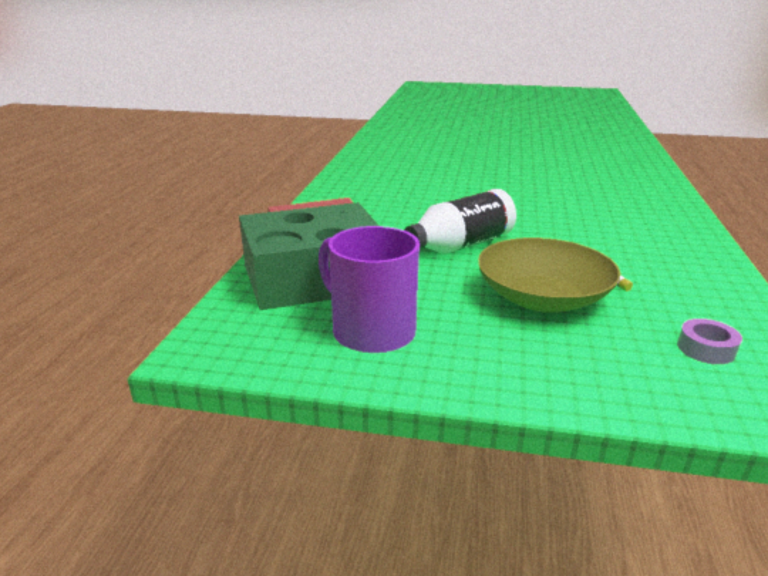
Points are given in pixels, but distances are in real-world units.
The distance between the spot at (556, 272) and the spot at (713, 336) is 0.17 m.
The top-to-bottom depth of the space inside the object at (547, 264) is 0.03 m.
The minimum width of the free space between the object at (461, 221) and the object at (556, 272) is 0.06 m.
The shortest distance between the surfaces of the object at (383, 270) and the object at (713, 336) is 0.25 m.
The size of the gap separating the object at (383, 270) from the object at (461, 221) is 0.11 m.
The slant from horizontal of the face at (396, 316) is 90°.
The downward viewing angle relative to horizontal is 27°.
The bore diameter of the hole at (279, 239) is 0.05 m.
